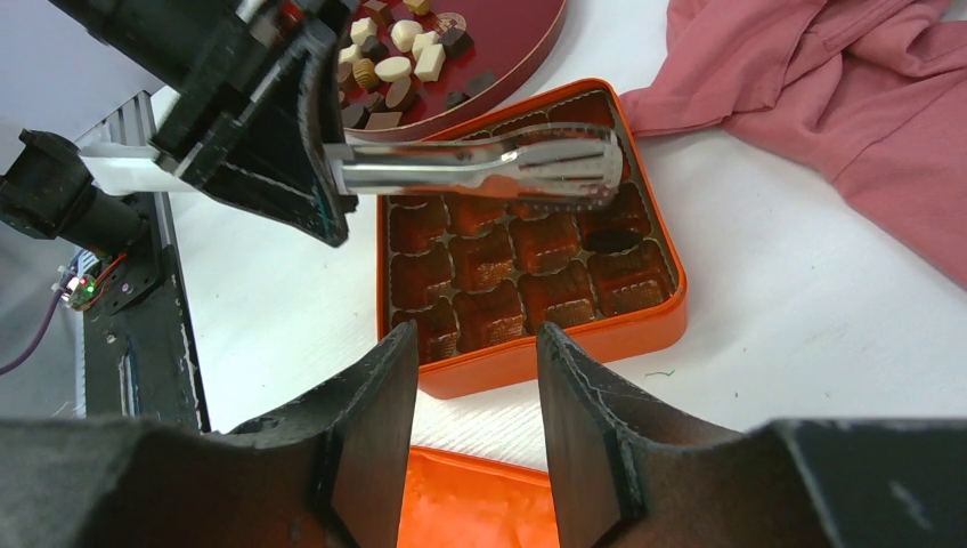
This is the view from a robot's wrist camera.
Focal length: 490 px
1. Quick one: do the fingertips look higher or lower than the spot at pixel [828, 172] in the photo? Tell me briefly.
The fingertips are lower in the photo.
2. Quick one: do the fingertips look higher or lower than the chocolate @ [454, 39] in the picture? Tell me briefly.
The fingertips are lower in the picture.
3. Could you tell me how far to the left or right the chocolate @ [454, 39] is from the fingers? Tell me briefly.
Something like 2.5 centimetres to the left.
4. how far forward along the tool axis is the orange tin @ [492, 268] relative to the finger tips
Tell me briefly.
About 14.7 centimetres, forward only.
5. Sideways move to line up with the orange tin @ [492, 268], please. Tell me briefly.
Looks like 0.9 centimetres to the right.
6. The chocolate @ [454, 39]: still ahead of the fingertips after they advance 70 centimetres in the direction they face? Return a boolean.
False
